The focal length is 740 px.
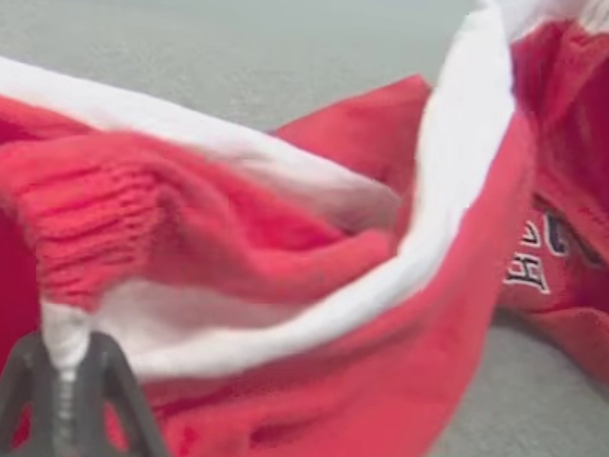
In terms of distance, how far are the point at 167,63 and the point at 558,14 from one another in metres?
0.176

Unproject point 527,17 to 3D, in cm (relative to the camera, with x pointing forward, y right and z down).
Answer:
(26.0, 6.5, -6.4)

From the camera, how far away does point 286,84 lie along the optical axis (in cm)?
41.2

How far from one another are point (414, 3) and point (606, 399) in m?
0.788

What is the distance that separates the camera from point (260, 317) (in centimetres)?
12.5

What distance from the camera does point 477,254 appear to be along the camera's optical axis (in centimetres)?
17.9

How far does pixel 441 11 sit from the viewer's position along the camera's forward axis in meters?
1.053

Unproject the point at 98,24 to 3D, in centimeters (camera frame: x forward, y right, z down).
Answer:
(37.3, -10.3, -10.5)

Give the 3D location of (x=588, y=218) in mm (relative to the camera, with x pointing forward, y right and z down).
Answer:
(271, 87, -2)

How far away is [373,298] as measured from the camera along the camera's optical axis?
138 mm

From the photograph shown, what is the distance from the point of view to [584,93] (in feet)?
0.884

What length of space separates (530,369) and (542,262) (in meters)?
0.046

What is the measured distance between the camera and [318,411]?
0.145m

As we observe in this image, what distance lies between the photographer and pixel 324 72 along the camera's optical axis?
440mm

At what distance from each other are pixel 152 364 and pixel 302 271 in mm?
32

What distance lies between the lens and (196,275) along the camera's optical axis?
116mm
